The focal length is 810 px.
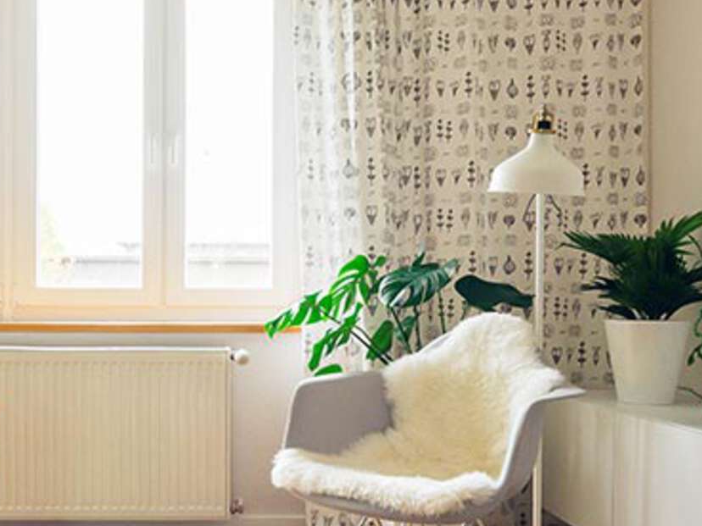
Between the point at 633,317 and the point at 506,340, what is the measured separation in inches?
18.6

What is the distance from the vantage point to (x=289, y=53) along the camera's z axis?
331 cm

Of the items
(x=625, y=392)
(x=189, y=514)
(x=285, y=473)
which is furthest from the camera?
(x=189, y=514)

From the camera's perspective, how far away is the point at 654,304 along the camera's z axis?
2370mm

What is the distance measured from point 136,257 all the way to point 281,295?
1.97ft

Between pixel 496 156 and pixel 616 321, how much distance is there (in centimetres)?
81

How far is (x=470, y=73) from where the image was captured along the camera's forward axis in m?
2.96

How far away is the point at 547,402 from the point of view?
6.11 ft

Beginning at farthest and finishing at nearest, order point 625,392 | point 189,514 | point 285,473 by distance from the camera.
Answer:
point 189,514, point 625,392, point 285,473

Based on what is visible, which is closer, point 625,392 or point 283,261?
point 625,392

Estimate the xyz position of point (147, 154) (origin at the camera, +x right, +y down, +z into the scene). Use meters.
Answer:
(-0.81, -0.42, 3.22)

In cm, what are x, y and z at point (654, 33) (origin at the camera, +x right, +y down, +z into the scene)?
(107, -80, 306)

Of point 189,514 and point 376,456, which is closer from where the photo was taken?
point 376,456

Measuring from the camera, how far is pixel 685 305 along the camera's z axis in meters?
2.43

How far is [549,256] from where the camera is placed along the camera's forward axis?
2.93 m

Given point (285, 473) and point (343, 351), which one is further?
point (343, 351)

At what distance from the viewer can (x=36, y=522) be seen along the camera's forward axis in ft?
9.64

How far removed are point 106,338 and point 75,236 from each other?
45cm

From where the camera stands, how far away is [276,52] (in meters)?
3.31

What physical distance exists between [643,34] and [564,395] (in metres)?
1.73

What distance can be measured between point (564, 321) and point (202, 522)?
1546mm

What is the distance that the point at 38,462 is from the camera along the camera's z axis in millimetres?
2844

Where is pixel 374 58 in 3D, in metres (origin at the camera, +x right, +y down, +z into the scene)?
(0.07, -0.70, 2.90)
